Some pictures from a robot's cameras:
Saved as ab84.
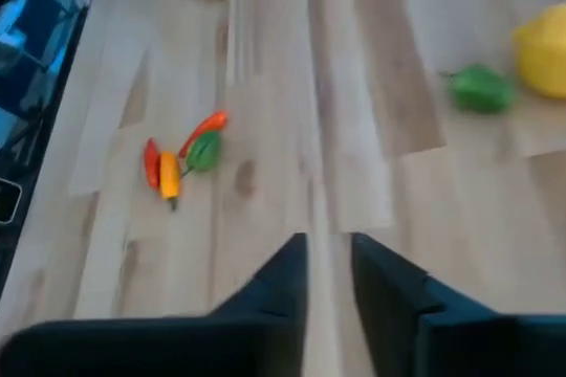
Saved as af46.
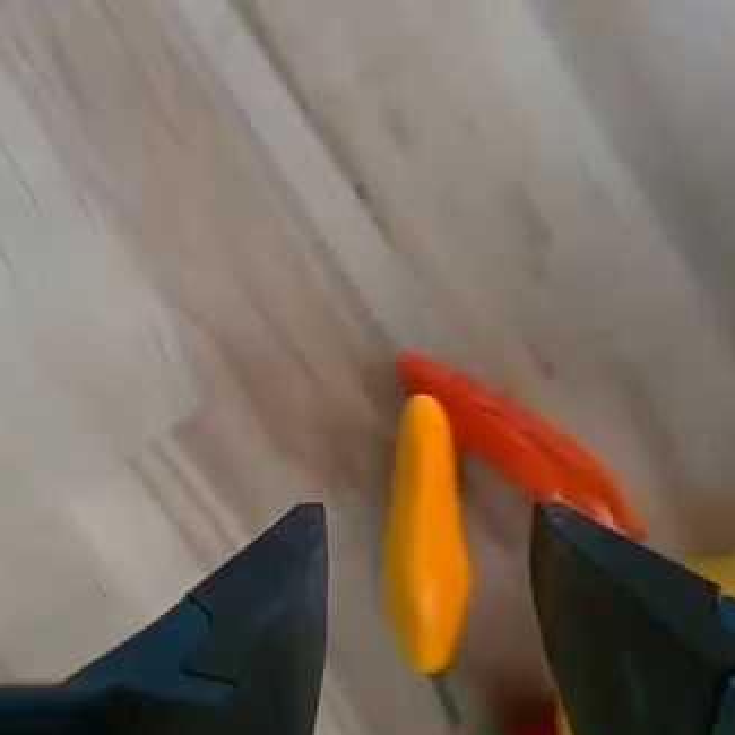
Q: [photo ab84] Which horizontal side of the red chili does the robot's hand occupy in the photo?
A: right
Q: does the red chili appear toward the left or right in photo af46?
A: right
